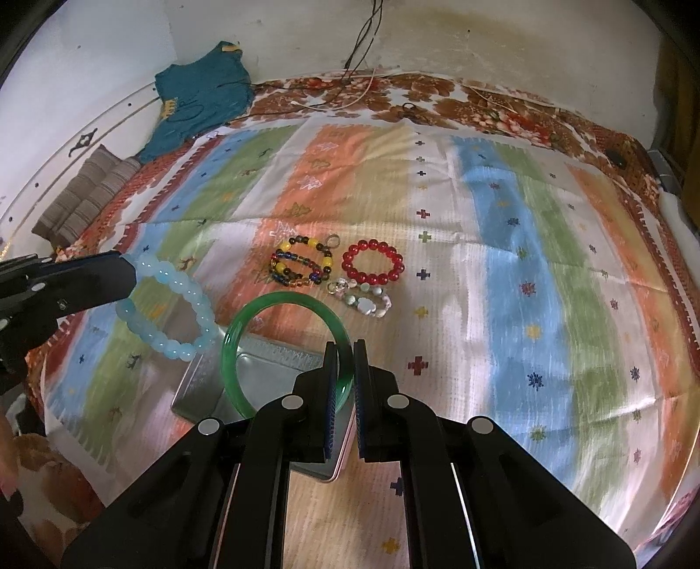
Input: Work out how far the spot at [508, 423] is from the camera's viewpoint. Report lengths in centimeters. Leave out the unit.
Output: 20.2
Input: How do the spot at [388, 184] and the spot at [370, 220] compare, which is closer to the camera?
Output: spot at [370, 220]
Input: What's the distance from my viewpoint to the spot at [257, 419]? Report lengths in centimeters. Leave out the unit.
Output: 6.8
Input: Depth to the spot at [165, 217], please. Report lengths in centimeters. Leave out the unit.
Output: 42.3
